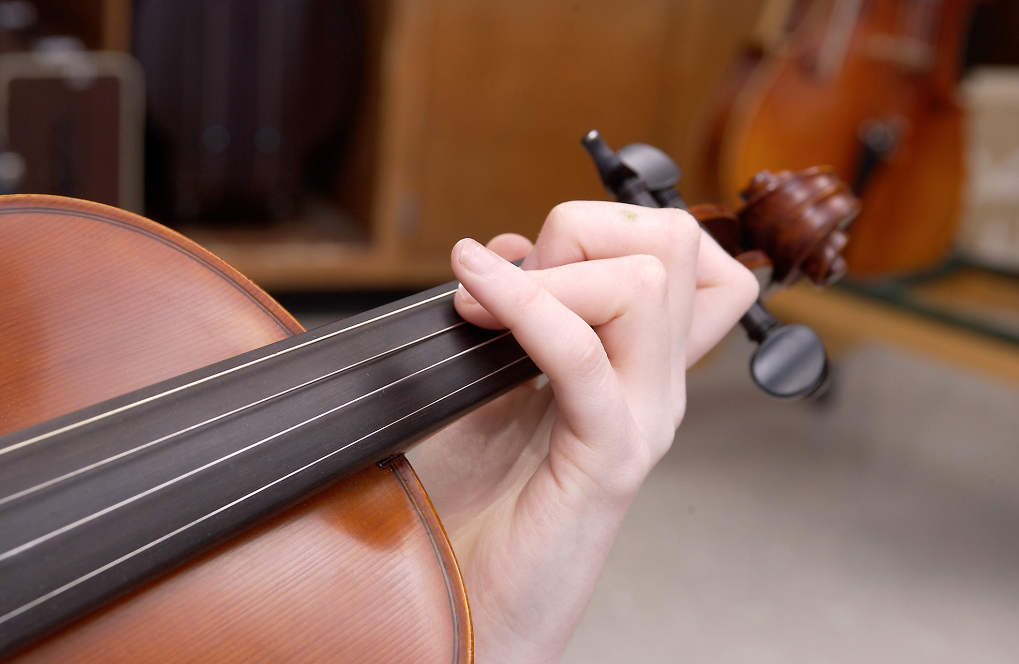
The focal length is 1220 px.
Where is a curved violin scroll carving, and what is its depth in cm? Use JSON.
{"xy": [799, 222], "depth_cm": 39.1}
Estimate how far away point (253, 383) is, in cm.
30.8
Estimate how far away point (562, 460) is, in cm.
33.8
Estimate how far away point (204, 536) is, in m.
0.289
